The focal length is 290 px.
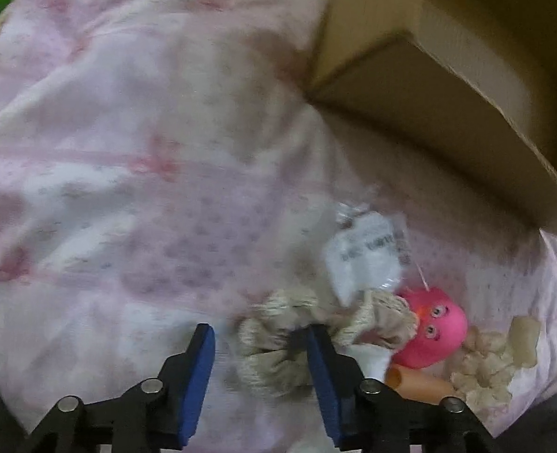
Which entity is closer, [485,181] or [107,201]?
[107,201]

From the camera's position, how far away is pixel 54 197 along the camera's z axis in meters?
0.100

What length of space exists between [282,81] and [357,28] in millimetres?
57

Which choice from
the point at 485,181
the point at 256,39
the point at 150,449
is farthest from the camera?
the point at 485,181

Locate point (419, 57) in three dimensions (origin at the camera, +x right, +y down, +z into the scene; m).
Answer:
(0.039, -0.048, 0.064)

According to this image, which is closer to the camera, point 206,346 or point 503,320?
point 206,346

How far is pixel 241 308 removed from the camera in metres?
0.123

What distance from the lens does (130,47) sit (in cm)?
10.9

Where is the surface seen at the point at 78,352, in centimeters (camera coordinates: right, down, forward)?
(-8.8, 5.4, 9.6)

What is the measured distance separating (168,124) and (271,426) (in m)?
0.147

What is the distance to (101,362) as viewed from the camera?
0.098m

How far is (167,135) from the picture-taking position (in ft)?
0.387

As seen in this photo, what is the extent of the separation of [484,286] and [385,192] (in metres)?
0.110

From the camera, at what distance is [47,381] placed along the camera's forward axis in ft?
0.289

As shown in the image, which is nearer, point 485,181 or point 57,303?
point 57,303

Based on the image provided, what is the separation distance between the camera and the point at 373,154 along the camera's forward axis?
0.488ft

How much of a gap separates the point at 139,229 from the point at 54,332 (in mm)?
65

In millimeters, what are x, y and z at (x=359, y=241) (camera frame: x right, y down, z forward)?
(38, 7, 131)

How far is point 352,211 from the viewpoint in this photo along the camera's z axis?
0.462 ft

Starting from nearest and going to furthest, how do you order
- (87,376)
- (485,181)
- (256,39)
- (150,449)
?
(150,449) < (87,376) < (256,39) < (485,181)

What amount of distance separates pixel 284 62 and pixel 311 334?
0.132m

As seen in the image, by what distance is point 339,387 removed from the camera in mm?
75

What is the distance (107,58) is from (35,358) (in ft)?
0.489
